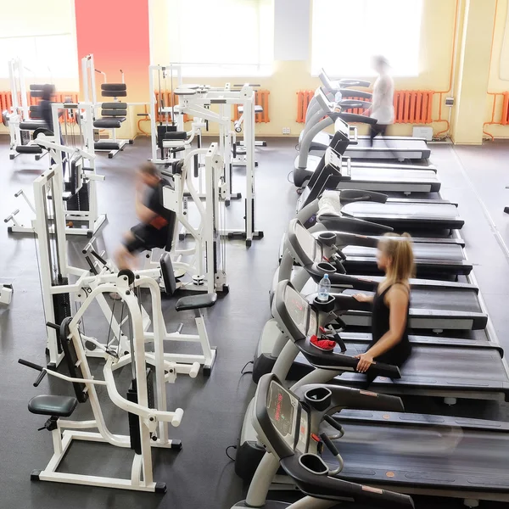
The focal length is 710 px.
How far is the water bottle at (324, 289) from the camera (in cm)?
384.8
